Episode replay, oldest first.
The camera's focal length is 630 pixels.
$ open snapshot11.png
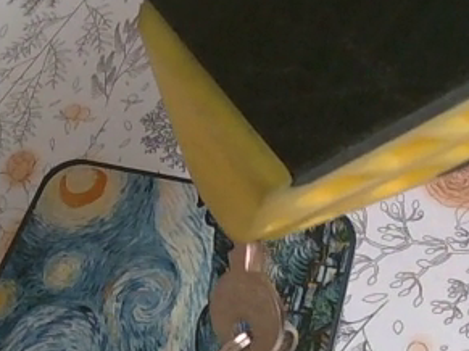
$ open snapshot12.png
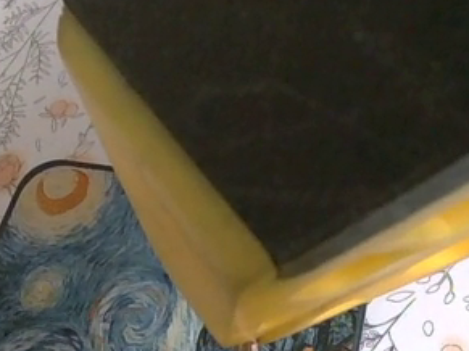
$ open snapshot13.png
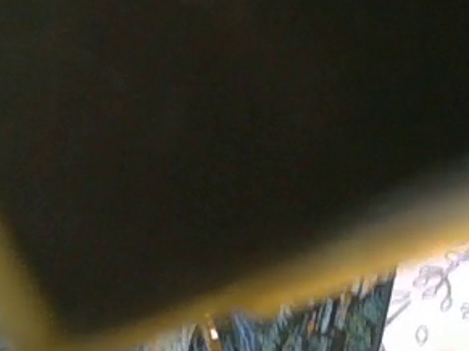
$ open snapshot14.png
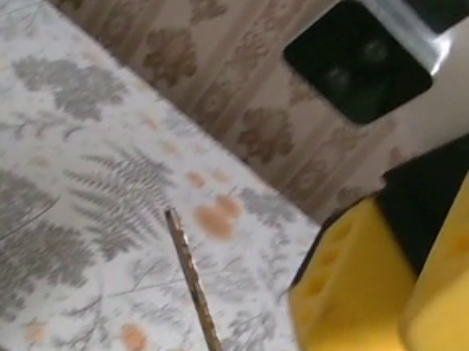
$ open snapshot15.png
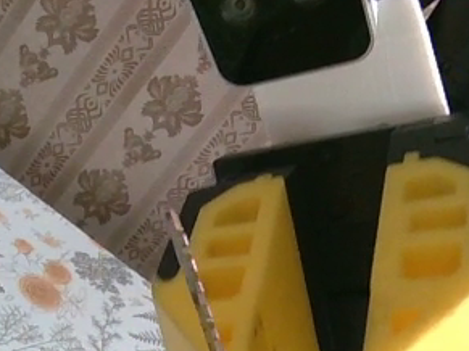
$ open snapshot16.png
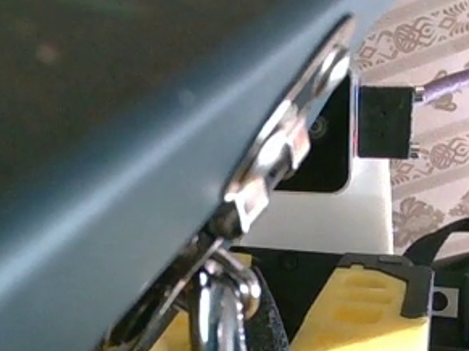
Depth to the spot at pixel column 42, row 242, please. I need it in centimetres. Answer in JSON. {"answer_cm": 4.5}
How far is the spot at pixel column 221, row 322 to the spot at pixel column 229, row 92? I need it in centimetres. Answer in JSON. {"answer_cm": 2.9}
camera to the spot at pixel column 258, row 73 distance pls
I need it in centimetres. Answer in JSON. {"answer_cm": 6.5}
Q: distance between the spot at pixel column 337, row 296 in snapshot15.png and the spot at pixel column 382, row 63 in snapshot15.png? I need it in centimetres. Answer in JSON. {"answer_cm": 6.4}
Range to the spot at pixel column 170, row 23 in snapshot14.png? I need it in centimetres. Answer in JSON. {"answer_cm": 71.6}
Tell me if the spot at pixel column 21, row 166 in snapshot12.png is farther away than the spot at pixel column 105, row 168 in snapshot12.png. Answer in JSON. {"answer": true}
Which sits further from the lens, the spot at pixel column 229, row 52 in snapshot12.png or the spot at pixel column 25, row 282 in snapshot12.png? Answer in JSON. {"answer": "spot at pixel column 25, row 282 in snapshot12.png"}
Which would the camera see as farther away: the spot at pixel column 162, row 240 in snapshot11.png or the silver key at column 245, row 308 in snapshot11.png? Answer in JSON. {"answer": "spot at pixel column 162, row 240 in snapshot11.png"}
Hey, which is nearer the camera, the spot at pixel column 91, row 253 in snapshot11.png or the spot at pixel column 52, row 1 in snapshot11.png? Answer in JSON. {"answer": "spot at pixel column 91, row 253 in snapshot11.png"}
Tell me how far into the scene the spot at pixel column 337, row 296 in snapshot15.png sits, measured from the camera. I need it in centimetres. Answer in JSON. {"answer_cm": 17.3}
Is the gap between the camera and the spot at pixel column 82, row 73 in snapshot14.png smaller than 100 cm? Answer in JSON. {"answer": true}
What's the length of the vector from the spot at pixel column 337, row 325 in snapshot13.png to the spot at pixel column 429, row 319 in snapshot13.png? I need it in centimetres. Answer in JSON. {"answer_cm": 9.0}
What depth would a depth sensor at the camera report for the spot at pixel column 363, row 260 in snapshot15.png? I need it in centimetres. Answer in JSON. {"answer_cm": 16.8}
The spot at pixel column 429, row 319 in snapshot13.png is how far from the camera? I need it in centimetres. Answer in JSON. {"answer_cm": 23.5}
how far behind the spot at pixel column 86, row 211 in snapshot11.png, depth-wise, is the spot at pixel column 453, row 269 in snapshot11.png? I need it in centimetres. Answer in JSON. {"answer_cm": 4.7}
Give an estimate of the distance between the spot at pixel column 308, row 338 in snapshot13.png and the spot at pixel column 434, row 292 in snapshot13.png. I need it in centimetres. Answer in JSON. {"answer_cm": 10.0}
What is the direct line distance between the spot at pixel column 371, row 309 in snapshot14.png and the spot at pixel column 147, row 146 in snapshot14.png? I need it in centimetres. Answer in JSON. {"answer_cm": 42.5}
